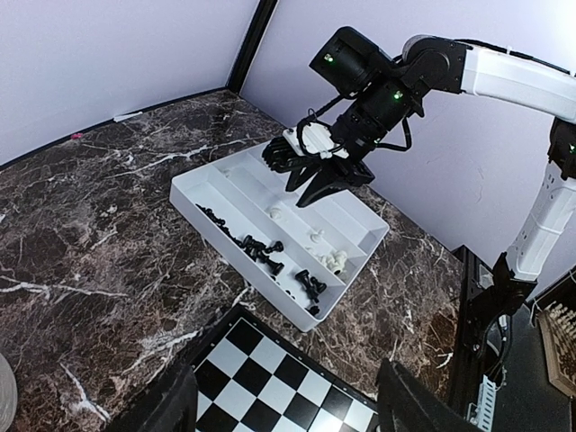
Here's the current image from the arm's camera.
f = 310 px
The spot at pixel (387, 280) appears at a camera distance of 48.1 centimeters.
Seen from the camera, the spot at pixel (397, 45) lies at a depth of 54.8 centimeters.
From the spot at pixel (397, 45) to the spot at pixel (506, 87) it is 36.1 centimeters.
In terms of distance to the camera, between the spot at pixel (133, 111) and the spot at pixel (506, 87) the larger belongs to the spot at pixel (133, 111).
